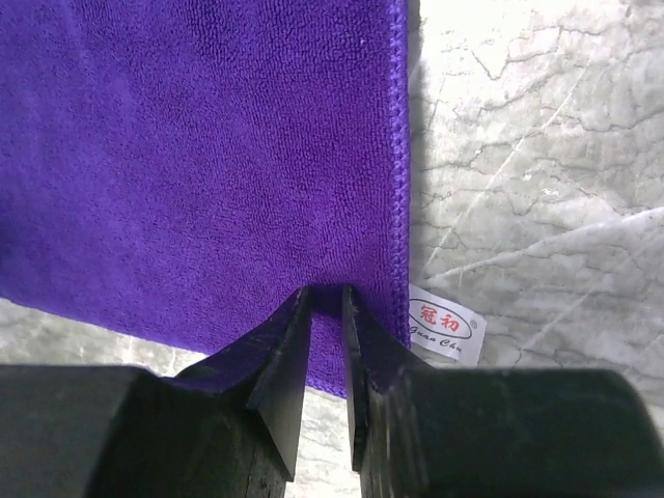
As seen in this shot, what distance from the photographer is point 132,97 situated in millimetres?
153

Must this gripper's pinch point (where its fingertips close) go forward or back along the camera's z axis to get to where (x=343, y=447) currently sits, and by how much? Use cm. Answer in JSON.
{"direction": "forward", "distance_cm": 3.9}

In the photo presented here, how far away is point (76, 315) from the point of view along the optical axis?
9.16 inches

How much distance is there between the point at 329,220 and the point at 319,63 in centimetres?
4.9

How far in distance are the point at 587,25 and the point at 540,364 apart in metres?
0.097

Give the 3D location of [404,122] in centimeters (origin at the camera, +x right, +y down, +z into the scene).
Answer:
(1.8, -3.5, 11.6)

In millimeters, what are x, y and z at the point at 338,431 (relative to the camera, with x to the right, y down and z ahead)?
(-1, 84, 185)

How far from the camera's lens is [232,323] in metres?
0.179

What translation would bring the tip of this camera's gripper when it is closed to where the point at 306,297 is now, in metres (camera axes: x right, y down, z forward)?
(-0.006, -0.002, -0.014)

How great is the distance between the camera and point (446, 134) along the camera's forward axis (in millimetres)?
116

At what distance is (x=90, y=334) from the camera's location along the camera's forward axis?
251 mm

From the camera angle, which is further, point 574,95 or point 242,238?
point 242,238

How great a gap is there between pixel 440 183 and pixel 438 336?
0.055 m

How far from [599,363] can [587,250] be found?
37mm

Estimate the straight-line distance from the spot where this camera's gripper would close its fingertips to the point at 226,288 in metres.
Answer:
0.049

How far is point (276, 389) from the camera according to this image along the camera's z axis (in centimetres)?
7.5

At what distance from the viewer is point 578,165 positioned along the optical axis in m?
0.105

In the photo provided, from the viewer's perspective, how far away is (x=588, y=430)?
0.031m

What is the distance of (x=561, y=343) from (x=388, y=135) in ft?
0.272

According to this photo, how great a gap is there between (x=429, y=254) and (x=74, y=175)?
164 mm

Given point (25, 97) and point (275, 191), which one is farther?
point (25, 97)

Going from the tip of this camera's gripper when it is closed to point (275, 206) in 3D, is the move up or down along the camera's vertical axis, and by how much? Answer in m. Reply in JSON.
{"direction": "up", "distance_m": 0.033}

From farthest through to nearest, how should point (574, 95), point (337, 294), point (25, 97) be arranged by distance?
point (25, 97) > point (337, 294) > point (574, 95)

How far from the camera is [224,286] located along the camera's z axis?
0.566 ft

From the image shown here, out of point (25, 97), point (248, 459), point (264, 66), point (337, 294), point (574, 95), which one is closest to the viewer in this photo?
point (248, 459)

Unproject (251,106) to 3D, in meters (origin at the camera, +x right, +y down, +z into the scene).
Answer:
(-0.029, -0.046, 0.134)

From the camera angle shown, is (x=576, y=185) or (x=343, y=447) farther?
(x=343, y=447)
